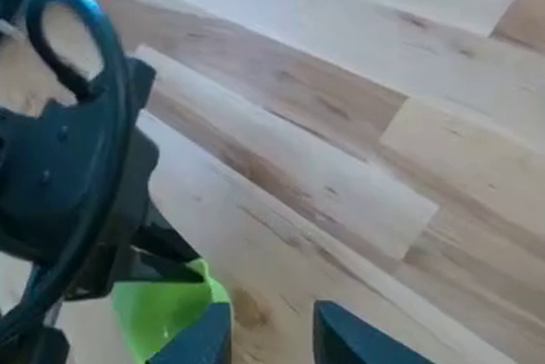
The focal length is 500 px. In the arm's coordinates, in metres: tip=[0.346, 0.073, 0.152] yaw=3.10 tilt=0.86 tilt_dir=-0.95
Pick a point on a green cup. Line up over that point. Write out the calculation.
Green cup: at (157, 306)
Going straight down, the gripper lands at: (447, 353)
Error right in the image ~ -0.157 m
Error up in the image ~ 0.030 m
Image right, in the arm's axes = (cos(yaw), sin(yaw)) = (cos(3.10), sin(3.10)) = (-0.999, 0.042)
Image up, in the arm's axes = (-sin(yaw), cos(yaw)) = (-0.042, -0.999)
Move = error right * image right + error up * image up = -0.157 * (-0.999, 0.042) + 0.030 * (-0.042, -0.999) = (0.156, -0.037) m
New position = tip + move = (0.346, 0.073) + (0.156, -0.037) = (0.502, 0.036) m
Distance to move = sqrt(0.156**2 + (-0.037)**2) = 0.160 m
Already lined up (within 0.02 m)? 0.160 >= 0.02, so no
